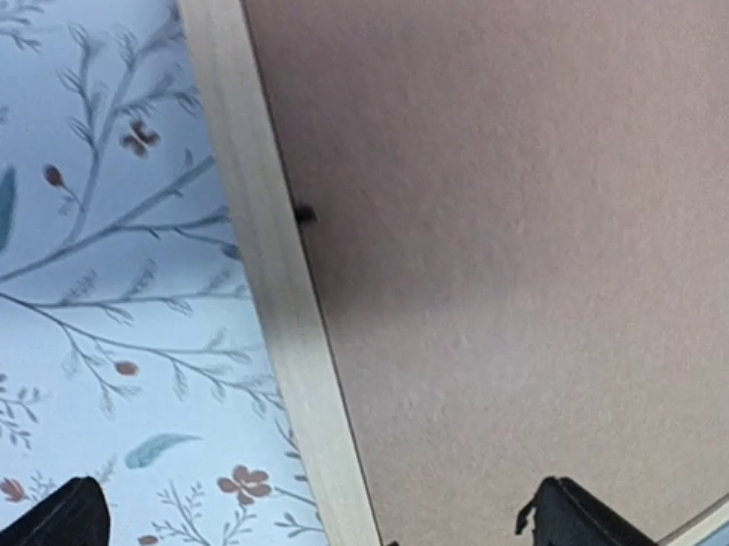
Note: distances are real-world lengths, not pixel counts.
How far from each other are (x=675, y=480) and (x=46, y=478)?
0.30m

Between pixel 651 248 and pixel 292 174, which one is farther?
pixel 651 248

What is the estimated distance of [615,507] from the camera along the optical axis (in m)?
0.22

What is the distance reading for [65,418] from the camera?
0.16m

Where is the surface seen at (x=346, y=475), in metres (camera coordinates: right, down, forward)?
(-0.005, 0.072, 0.172)

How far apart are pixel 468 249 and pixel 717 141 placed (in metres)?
0.15

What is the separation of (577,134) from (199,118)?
0.14 metres

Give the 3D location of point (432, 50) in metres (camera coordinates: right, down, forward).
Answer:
(0.024, -0.074, 0.160)

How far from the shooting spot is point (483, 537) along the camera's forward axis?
0.645 feet

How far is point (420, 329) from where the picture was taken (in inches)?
6.84

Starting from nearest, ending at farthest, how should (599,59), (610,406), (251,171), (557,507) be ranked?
(557,507) < (251,171) < (599,59) < (610,406)

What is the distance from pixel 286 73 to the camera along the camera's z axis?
15.1 centimetres

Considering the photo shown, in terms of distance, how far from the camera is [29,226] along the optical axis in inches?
5.87

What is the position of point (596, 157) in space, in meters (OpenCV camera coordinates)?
(0.091, -0.044, 0.184)

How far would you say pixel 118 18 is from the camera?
14.4 cm

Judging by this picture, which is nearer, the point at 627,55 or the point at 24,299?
the point at 24,299

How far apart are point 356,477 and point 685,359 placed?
0.17 meters

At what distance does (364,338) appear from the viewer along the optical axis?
16.9 cm

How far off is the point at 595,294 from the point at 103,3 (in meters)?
0.21

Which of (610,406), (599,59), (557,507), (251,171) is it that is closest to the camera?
(557,507)

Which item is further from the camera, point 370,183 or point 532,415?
point 532,415

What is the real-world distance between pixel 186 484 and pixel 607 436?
0.18 metres

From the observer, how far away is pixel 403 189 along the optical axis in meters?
0.17
